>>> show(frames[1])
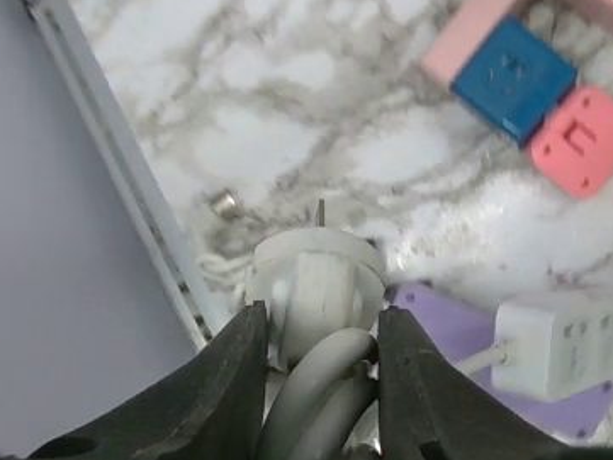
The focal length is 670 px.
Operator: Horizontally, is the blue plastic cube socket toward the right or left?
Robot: Right.
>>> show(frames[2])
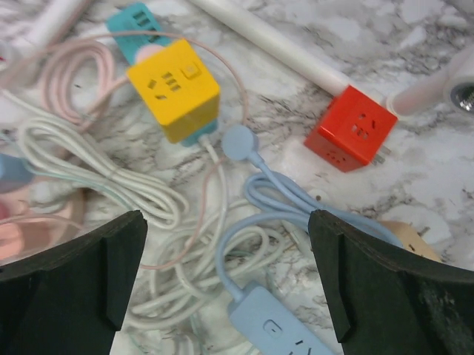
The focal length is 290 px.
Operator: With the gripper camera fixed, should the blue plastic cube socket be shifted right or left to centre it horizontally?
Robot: Right.
